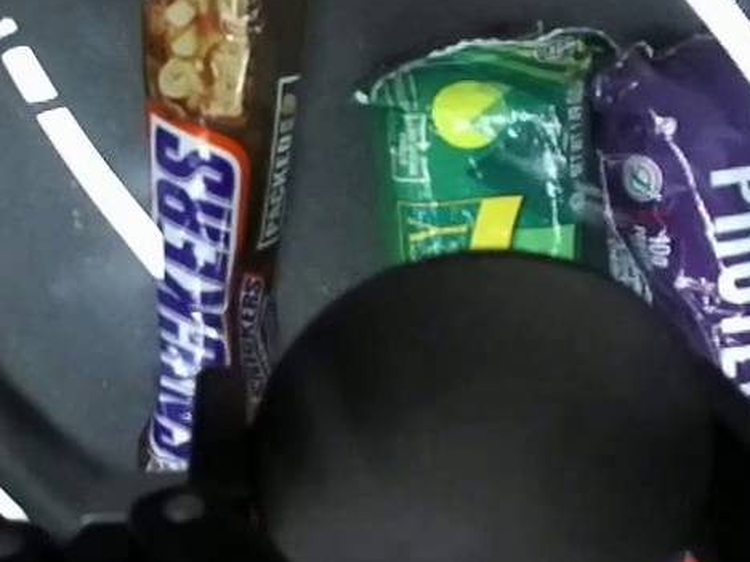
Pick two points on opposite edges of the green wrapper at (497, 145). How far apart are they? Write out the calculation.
Physical size ~ 4.2 cm
Edge pixels: (374, 142), (589, 148)
Size in the image = sqrt((589 - 374)**2 + (148 - 142)**2) = 215 px
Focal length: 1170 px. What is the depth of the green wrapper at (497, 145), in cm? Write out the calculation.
Distance = focal length * physical size / size in the image = 1170 * 4.2 / 215 = 22.9 cm
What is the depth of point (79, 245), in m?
0.27
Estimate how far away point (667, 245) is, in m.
0.23
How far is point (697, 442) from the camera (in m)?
0.14
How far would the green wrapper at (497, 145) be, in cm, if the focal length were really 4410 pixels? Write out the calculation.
Distance = focal length * physical size / size in the image = 4410 * 4.2 / 215 = 86.1 cm
